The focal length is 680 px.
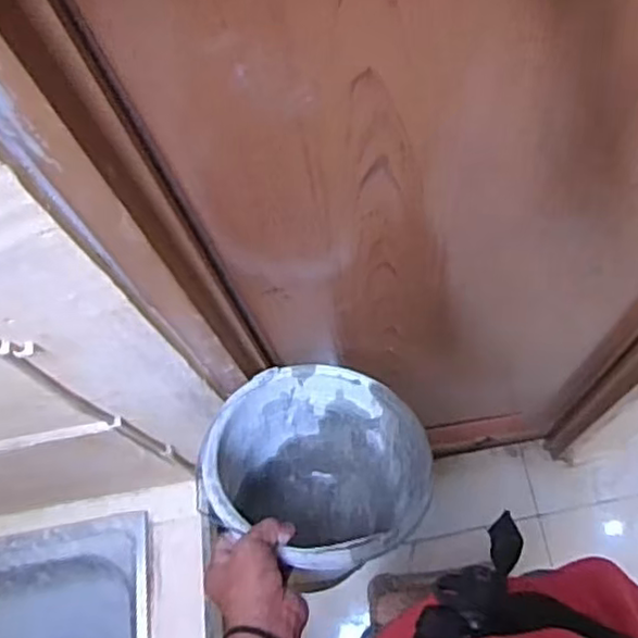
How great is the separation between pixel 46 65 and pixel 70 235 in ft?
0.48

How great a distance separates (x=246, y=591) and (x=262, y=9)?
1.561 feet

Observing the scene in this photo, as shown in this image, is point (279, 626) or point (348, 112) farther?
point (279, 626)

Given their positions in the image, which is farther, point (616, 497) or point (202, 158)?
point (616, 497)

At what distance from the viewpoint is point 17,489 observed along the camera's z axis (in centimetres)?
121.2

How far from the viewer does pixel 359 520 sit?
86.8cm

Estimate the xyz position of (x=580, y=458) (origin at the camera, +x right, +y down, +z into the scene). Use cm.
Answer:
(72.7, 37.2, 187.3)

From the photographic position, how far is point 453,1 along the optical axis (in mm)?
395

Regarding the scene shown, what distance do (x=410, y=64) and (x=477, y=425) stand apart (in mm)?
1502

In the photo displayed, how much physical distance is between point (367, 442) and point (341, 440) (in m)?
0.04

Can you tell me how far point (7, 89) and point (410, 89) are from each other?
258 millimetres

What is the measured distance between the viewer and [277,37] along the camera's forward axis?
1.349 ft

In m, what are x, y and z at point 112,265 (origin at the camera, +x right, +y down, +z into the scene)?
(-0.158, -0.045, 0.543)

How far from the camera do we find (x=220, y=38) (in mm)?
410

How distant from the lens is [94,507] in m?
1.23

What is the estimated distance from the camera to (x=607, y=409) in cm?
132.8

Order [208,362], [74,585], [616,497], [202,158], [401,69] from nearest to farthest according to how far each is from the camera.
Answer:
1. [401,69]
2. [202,158]
3. [208,362]
4. [74,585]
5. [616,497]

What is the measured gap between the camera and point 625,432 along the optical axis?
1.82 meters

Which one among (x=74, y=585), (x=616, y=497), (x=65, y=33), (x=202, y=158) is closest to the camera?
(x=65, y=33)

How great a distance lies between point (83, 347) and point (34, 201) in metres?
0.24

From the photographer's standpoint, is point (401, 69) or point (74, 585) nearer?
point (401, 69)

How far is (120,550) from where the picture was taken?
3.932ft

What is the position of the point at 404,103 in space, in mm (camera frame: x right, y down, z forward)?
(65, -162, 487)
